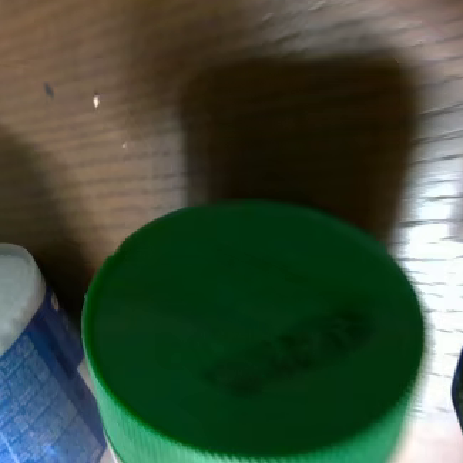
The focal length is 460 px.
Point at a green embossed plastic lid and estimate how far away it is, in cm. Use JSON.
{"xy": [252, 315], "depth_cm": 8.3}
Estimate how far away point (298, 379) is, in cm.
7.4
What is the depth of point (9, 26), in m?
0.11
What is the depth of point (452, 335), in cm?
12.4
